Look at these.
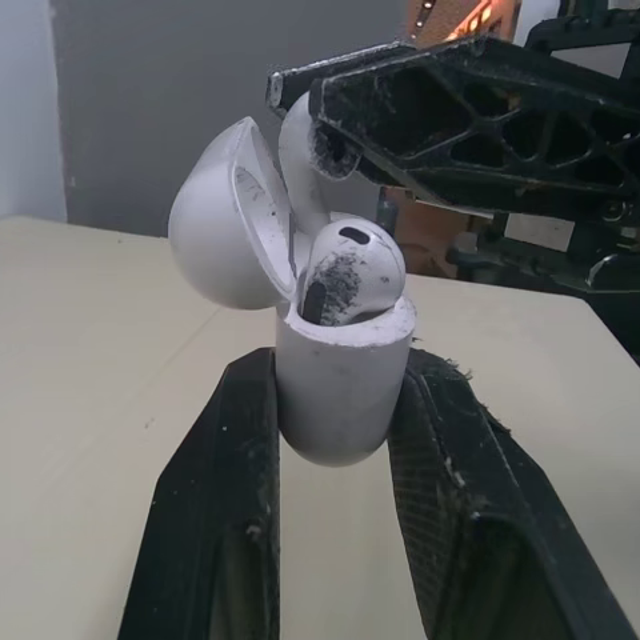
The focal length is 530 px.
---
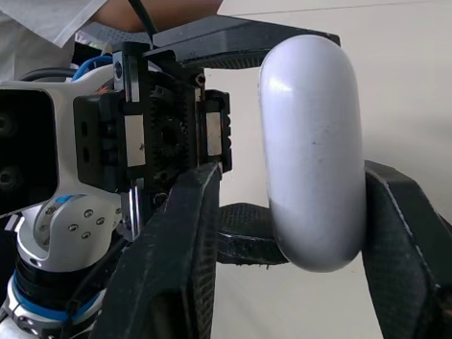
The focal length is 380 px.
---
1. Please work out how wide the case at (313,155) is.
About 2.1 centimeters across.
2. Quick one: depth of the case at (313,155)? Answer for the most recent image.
The case at (313,155) sits about 7.5 centimeters away.
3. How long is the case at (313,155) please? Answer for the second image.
close to 5.2 centimeters
